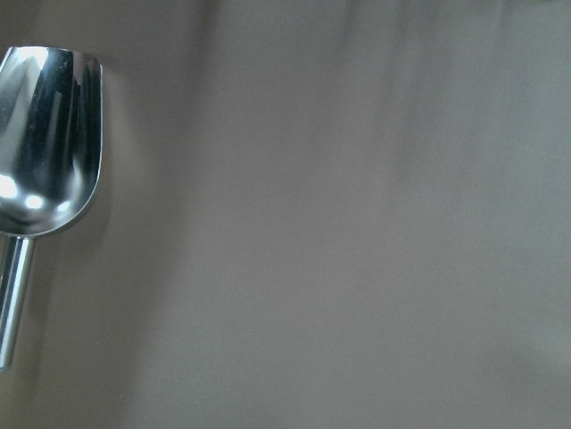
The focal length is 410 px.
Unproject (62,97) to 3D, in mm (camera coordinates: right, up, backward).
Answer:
(-162, 83, -298)

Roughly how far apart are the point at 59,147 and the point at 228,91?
5.21 inches

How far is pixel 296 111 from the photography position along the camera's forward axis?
0.34 meters

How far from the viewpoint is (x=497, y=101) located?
0.34 metres

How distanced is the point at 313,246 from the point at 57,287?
0.21m

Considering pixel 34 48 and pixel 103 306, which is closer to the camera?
pixel 34 48

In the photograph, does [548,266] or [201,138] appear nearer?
[201,138]

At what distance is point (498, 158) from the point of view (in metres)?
0.35

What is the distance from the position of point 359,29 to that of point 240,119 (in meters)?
0.12

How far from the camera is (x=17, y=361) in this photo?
334 millimetres

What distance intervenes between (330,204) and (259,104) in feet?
0.33

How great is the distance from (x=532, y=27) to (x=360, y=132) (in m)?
0.17

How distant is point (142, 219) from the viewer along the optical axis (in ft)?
1.10

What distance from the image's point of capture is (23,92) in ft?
0.95

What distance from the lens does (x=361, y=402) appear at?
1.162 feet

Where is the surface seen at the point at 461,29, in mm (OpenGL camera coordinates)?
(144, 152, -340)

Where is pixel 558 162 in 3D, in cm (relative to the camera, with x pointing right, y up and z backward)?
(23.2, 4.4, -35.2)

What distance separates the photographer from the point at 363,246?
34.6 centimetres

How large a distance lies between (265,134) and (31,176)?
0.568 ft

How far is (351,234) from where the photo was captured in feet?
1.13

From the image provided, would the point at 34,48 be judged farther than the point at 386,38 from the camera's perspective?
No
